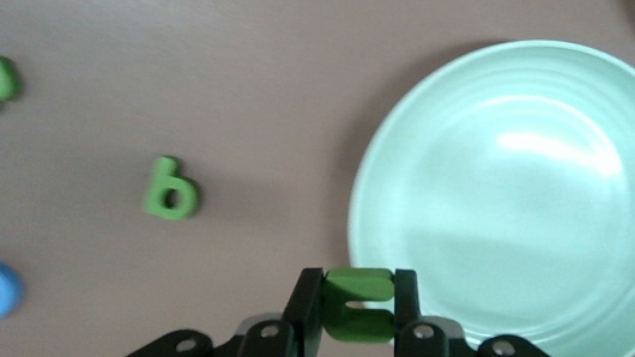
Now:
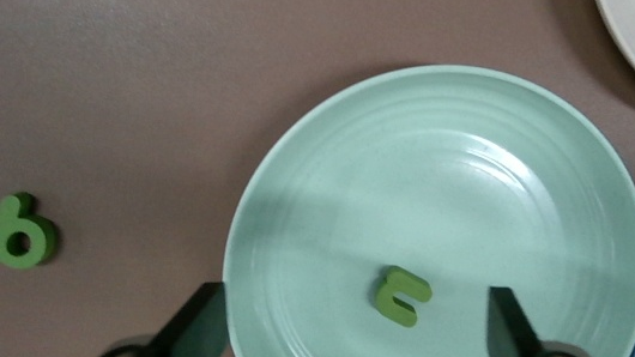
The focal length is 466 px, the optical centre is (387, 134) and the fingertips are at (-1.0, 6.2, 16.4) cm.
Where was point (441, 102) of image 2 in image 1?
[527, 72]
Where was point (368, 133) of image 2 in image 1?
[464, 100]
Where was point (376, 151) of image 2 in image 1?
[471, 117]
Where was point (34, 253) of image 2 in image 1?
[183, 207]
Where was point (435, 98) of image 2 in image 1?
[522, 69]
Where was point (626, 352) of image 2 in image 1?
out of view
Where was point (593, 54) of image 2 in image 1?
out of view
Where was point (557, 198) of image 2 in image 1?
[622, 154]
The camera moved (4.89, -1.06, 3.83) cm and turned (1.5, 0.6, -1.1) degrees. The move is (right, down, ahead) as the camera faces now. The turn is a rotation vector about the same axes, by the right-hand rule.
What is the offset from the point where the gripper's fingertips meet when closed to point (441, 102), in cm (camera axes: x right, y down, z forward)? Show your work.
Match in image 1: (527, 72)
Lens distortion: small
Without the rotation = (527, 72) rotated by (-1.5, -0.6, 1.1) degrees = (522, 87)
Parallax in x = 522 - 441 = 81 px
Pixels from centre = 522 - 387 = 135 px
Depth = (focal length * move right - pixels from centre * move ahead) / parallax = (466 * 4.89 - 135 * 3.83) / 81 = (2278.74 - 517.05) / 81 = 1761.69 / 81 = 21.7 cm
Right of the camera = (x - centre x) * depth / focal length = (441 - 387) * 21.7 / 466 = 2.5 cm
Down from the camera = (y - centre y) * depth / focal length = (102 - 134) * 21.7 / 466 = -1.5 cm
From the fingertips = (right, down, depth) - fingertips = (2.5, -1.5, 21.7) - (-1.0, 6.2, 16.4) = (3.5, -7.7, 5.3) cm
Between the fingers? no
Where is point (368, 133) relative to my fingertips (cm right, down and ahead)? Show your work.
Match in image 1: (464, 100)
Lens distortion: small
Without the rotation = (464, 100) rotated by (-1.5, -0.6, 1.1) degrees = (459, 114)
Parallax in x = 459 - 368 = 91 px
Pixels from centre = 459 - 387 = 72 px
Depth = (focal length * move right - pixels from centre * move ahead) / parallax = (466 * 4.89 - 72 * 3.83) / 91 = (2278.74 - 275.76) / 91 = 2002.98 / 91 = 22.0 cm
Right of the camera = (x - centre x) * depth / focal length = (368 - 387) * 22.0 / 466 = -0.9 cm
Down from the camera = (y - centre y) * depth / focal length = (133 - 134) * 22.0 / 466 = 0.0 cm
From the fingertips = (right, down, depth) - fingertips = (-0.9, 0.0, 22.0) - (-1.0, 6.2, 16.4) = (0.1, -6.2, 5.6) cm
Between the fingers? no
